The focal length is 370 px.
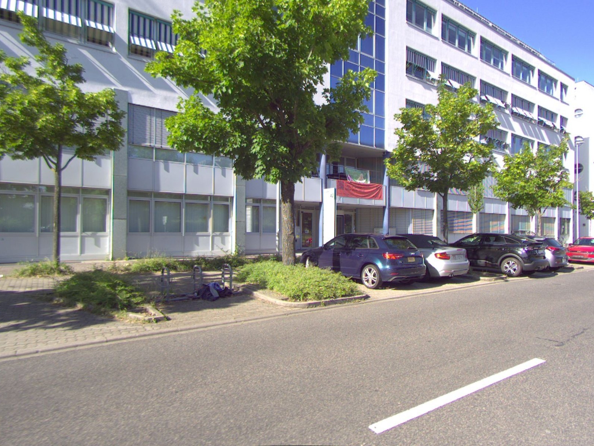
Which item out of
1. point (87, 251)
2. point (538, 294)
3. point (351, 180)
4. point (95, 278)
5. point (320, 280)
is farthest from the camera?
point (351, 180)

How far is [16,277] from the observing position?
9537 mm

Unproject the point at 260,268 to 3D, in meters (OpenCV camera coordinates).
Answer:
(-0.94, 1.13, 9.48)

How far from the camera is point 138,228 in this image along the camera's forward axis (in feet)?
52.4

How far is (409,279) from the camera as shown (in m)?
10.8

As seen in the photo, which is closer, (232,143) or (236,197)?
(232,143)

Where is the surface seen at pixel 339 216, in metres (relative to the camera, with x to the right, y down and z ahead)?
(2.97, -0.40, 25.31)

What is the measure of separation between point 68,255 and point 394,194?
1905 cm

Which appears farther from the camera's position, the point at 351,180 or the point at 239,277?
the point at 351,180

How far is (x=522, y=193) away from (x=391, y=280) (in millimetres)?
12185

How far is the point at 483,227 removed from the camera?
3165cm

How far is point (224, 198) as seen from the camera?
59.0 ft

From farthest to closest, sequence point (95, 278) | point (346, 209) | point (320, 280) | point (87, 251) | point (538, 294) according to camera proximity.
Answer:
point (346, 209) → point (87, 251) → point (538, 294) → point (320, 280) → point (95, 278)

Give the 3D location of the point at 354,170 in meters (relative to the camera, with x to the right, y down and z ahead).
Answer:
(3.59, -3.16, 22.91)

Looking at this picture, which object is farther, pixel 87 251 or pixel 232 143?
pixel 87 251

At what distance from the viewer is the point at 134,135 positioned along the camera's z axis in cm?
1545

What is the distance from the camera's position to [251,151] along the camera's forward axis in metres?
8.94

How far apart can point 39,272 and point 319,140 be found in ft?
28.0

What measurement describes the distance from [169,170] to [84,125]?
469 centimetres

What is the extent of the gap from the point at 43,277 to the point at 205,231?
820 centimetres

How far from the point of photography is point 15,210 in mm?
13544

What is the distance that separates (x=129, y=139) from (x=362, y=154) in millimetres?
16217

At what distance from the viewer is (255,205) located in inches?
761
